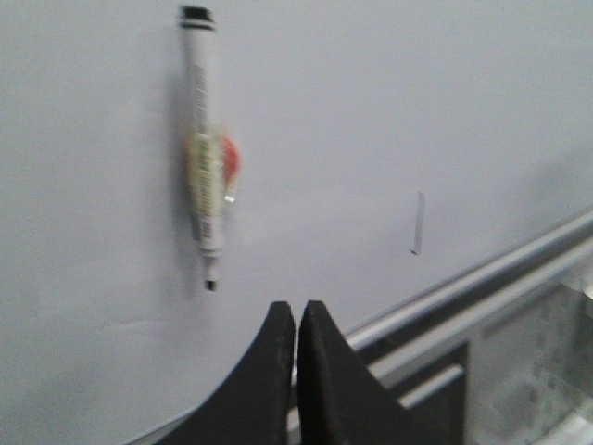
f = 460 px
what is distance of pixel [55, 168] to the camera 20.2 centimetres
Find the distance between pixel [181, 179] and the camera. 23.5 centimetres
Out of pixel [526, 94] and pixel [59, 127], which one is the farther away? Pixel [526, 94]
